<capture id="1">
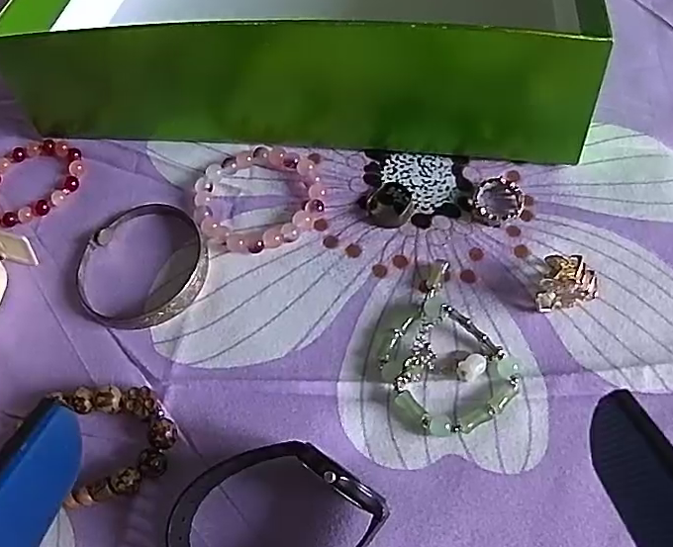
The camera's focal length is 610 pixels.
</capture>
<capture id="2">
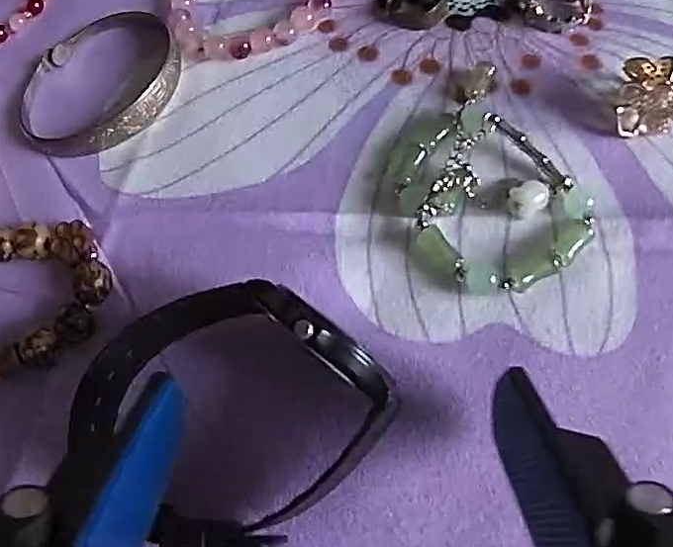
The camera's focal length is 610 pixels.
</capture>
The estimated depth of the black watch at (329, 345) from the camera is 112 millimeters.
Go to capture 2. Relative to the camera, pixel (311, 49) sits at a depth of 180 millimeters.
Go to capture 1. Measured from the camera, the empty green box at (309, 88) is 238 millimeters away.
